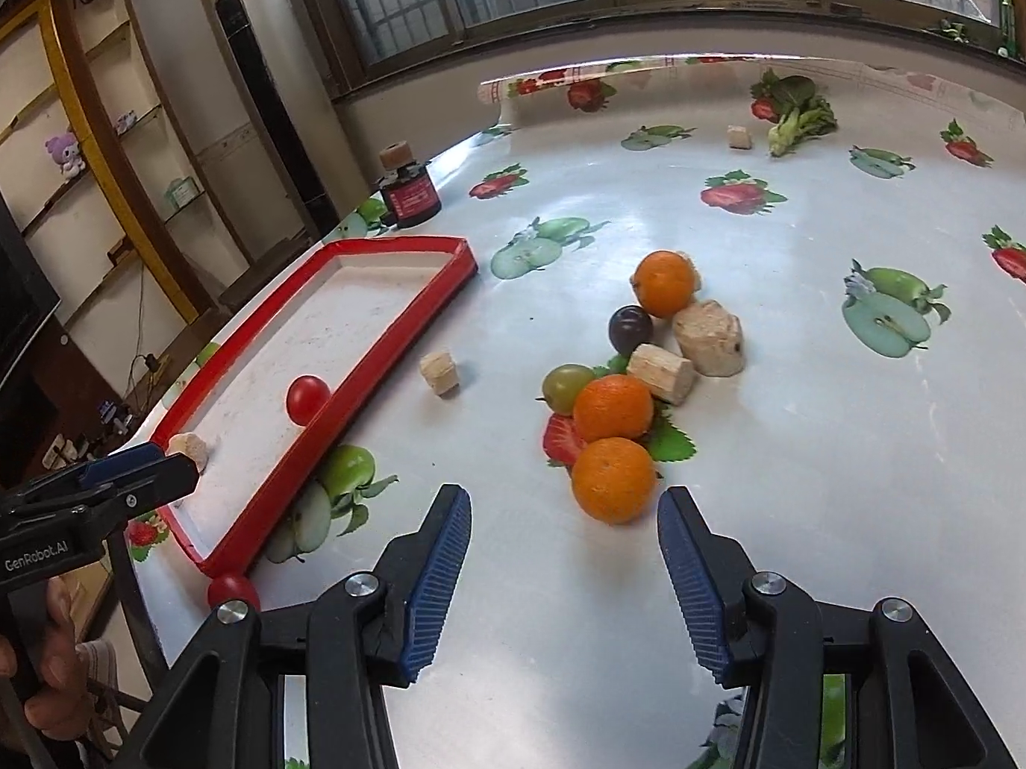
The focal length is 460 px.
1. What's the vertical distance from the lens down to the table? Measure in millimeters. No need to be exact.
182 mm.
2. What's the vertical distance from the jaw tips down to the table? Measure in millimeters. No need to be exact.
65 mm.
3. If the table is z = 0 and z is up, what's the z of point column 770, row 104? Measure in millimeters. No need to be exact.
19 mm.
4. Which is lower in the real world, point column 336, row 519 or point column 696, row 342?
Point column 336, row 519.
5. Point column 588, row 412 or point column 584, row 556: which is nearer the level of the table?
Point column 584, row 556.
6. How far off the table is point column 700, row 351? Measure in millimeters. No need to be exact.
19 mm.
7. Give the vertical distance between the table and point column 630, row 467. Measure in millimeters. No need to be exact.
27 mm.
